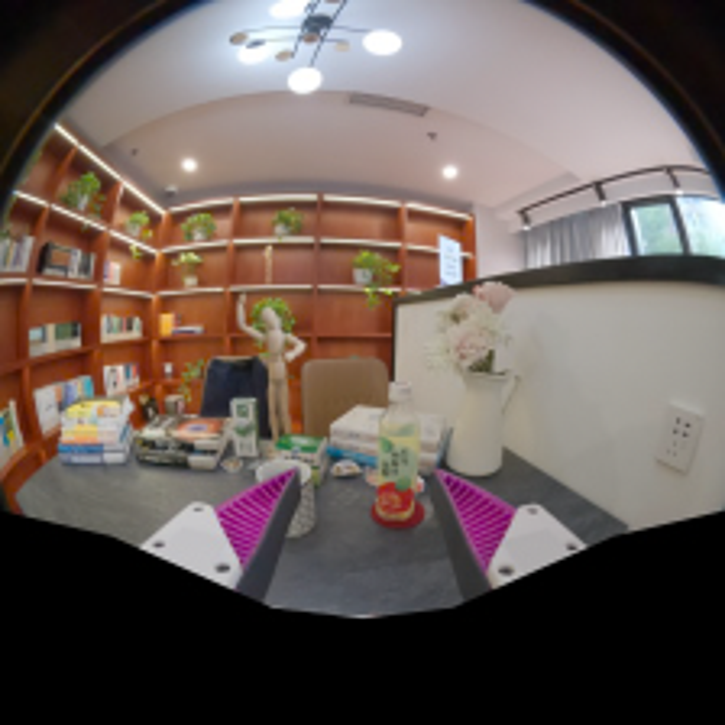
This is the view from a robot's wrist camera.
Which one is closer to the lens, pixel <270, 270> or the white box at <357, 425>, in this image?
white box at <357, 425>

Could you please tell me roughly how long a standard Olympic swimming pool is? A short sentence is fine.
An Olympic swimming pool is 50 metres long.

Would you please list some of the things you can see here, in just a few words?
Books, shelves, plants, wooden figure, bottle, flowers, chairs.

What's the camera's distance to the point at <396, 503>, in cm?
35.6

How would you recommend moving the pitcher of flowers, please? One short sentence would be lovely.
Hold it upright by its handle and support the body so that it doesn't tip and the flowers aren't crushed.

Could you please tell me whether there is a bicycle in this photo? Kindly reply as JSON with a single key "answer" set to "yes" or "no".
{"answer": "no"}

